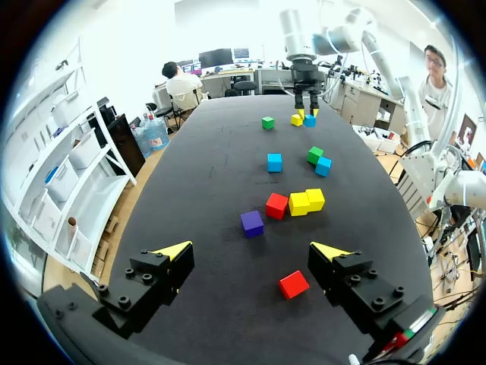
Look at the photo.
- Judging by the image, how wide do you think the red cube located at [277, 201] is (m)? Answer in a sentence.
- That'd be about 0.033 m.
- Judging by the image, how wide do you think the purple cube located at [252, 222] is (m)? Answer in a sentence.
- That'd be about 0.031 m.
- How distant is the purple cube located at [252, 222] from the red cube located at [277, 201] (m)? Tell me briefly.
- About 0.058 m.
